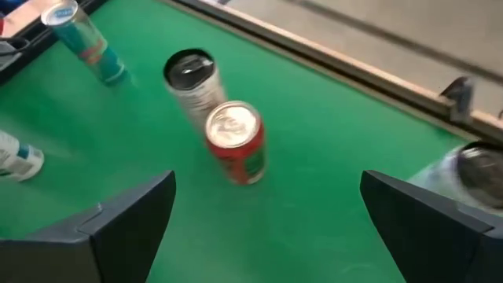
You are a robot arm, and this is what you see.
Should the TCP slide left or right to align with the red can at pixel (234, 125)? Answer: Left.
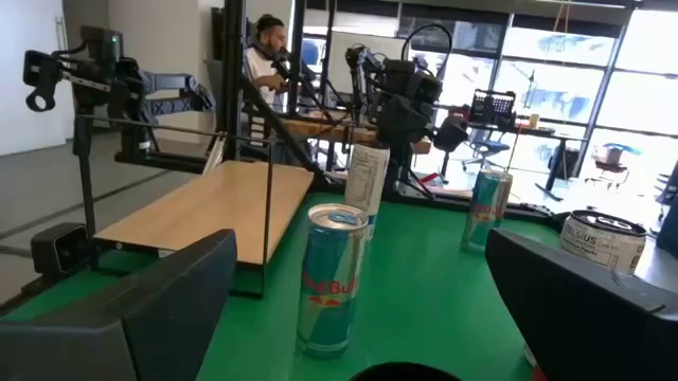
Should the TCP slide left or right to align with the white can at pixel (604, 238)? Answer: Right.
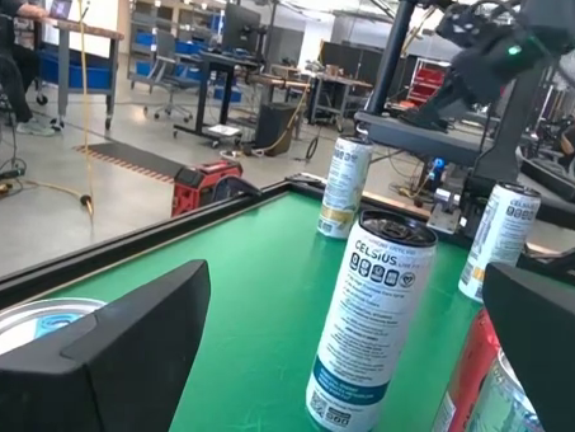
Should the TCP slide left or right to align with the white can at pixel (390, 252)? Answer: Right.
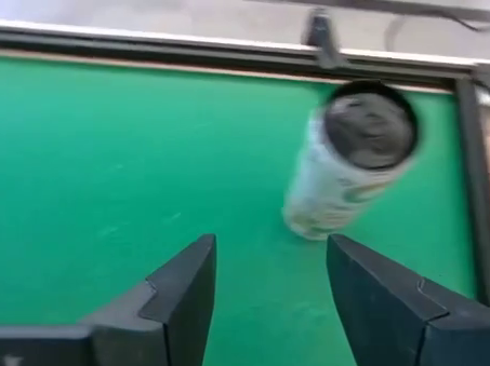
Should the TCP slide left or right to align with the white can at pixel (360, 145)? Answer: Right.
